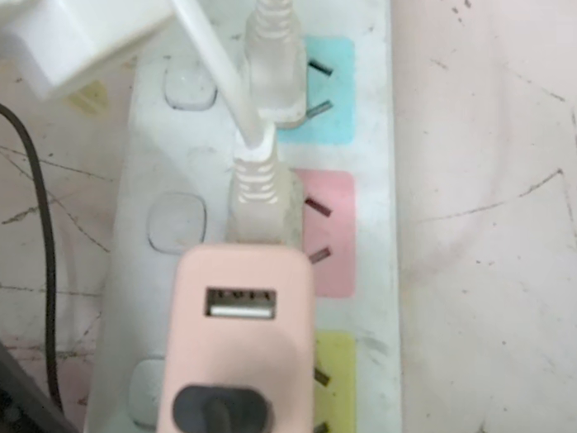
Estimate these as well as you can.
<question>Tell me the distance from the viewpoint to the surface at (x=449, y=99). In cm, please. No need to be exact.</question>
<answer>21</answer>
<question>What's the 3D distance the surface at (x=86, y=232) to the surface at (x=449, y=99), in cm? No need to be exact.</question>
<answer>13</answer>
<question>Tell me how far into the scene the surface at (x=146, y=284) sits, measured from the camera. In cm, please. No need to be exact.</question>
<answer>15</answer>
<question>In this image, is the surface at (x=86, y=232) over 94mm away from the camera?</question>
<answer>Yes</answer>
